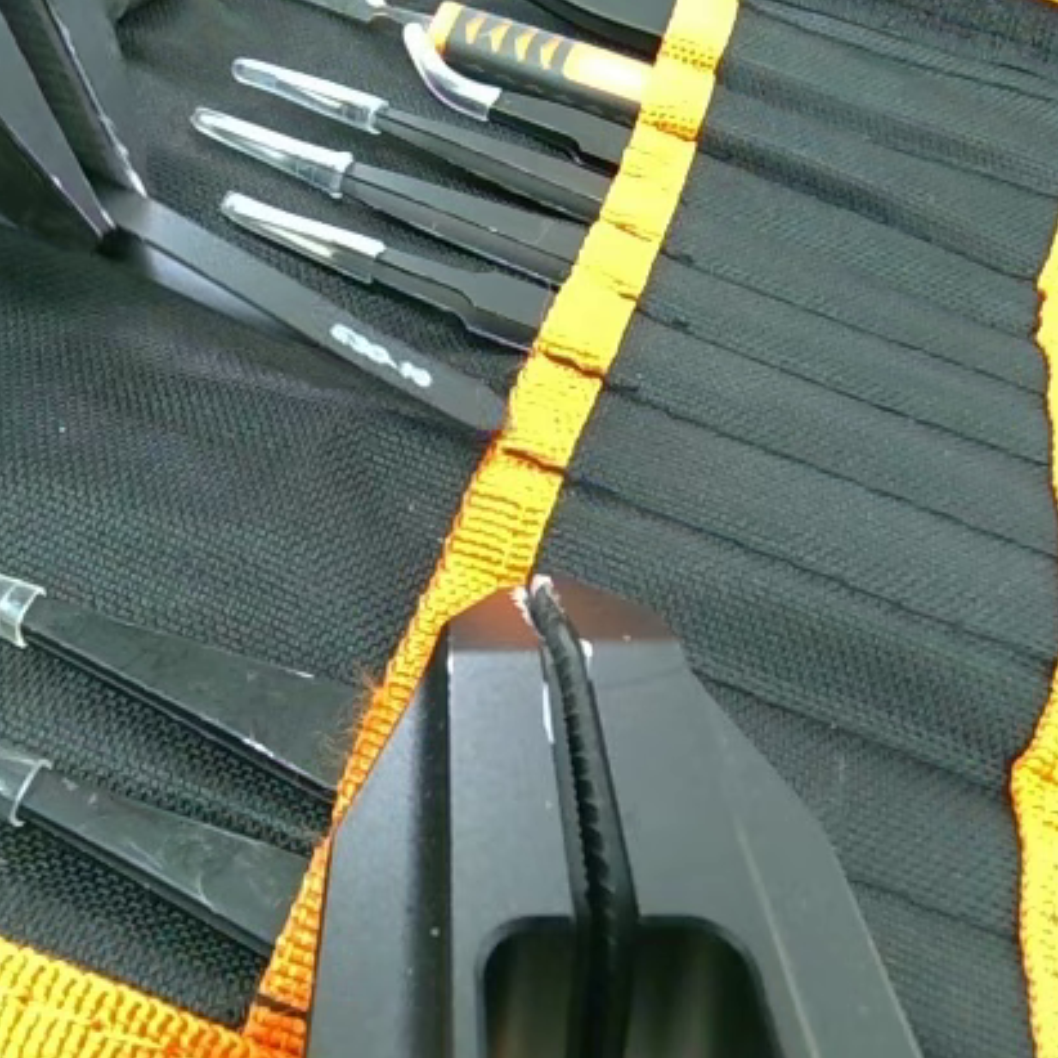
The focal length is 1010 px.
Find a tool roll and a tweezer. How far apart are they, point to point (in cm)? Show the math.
Tool roll: at (804, 400), depth ≈ 13.4 cm
Tweezer: at (529, 243), depth ≈ 14.4 cm
Difference in the image plane ≈ 4.3 cm
Depth difference = 14.4 - 13.4 = 1.0 cm
Total distance = sqrt(difference in the image plane^2 + depth difference^2) = sqrt(4.3^2 + 1.0^2) = 4.4 cm
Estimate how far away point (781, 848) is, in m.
0.062
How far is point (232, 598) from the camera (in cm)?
11.1
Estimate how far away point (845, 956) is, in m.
0.057
